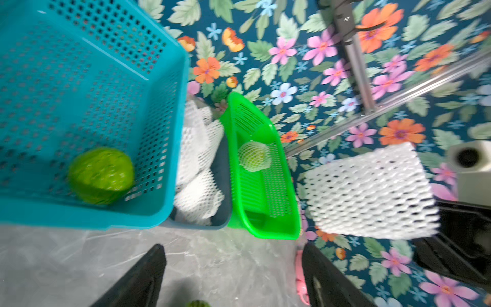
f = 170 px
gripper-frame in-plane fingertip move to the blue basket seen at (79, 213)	5.4 inches left, then 0.9 inches down
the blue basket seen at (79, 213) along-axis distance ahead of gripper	2.0 inches
